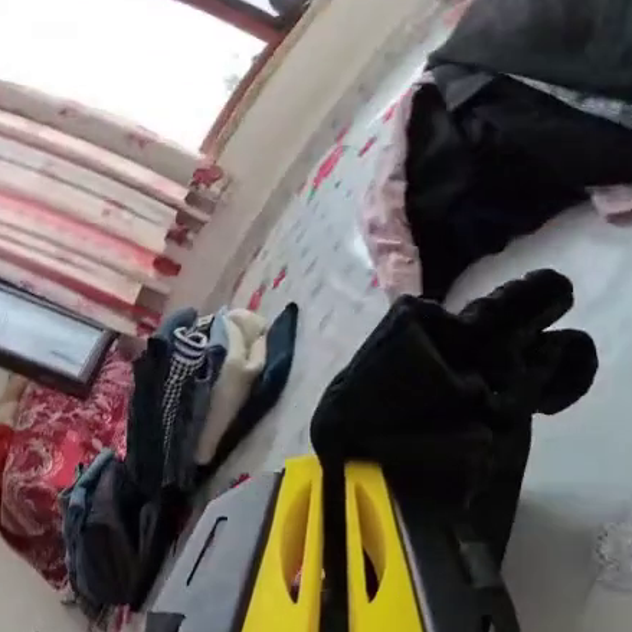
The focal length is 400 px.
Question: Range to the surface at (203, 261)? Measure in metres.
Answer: about 2.7 m

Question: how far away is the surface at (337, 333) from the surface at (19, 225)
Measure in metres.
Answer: about 2.4 m

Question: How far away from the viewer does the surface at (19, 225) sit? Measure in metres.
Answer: about 2.2 m

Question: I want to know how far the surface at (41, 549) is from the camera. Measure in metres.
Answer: about 1.9 m

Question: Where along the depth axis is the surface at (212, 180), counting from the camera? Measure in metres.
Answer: about 2.4 m

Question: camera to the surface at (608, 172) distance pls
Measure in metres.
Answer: about 0.4 m

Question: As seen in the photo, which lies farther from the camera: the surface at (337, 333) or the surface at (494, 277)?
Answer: the surface at (337, 333)

